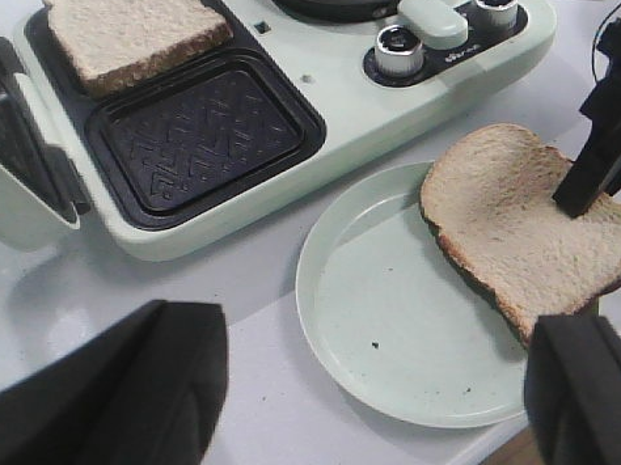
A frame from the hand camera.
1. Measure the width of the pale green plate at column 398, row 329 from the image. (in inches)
4.1 inches
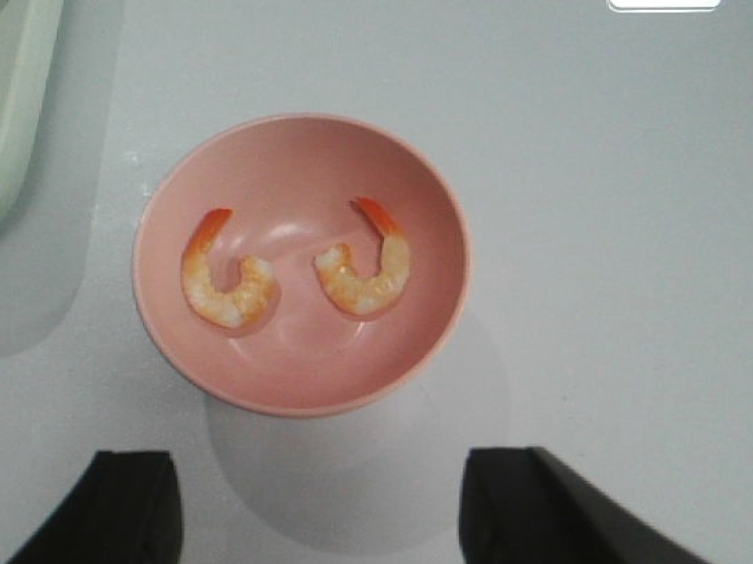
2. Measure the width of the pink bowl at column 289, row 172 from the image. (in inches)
5.3 inches
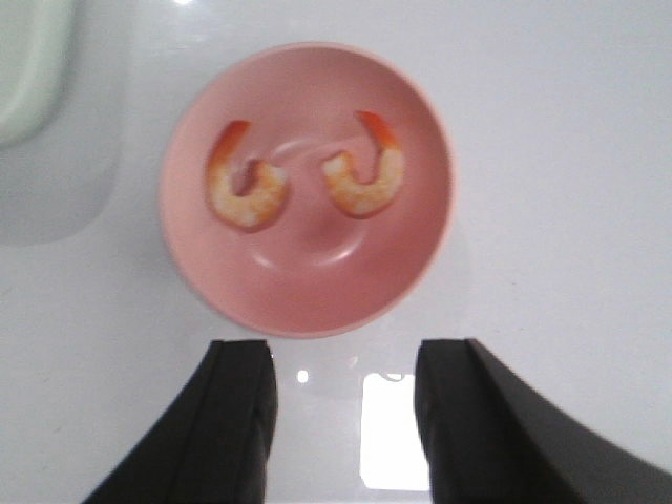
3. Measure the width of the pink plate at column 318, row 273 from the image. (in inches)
5.2 inches
